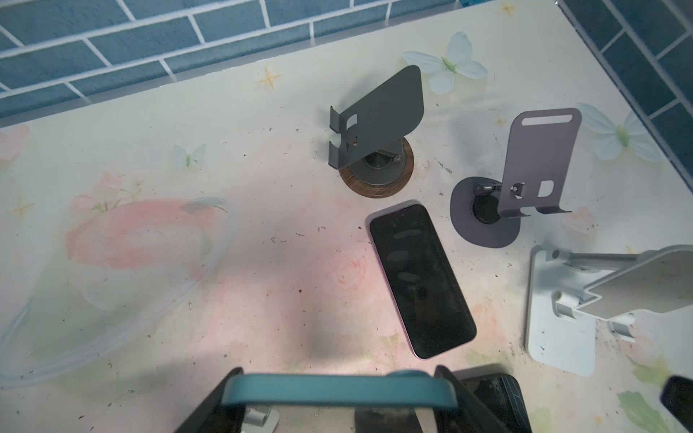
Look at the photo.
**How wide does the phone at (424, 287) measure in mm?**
71 mm

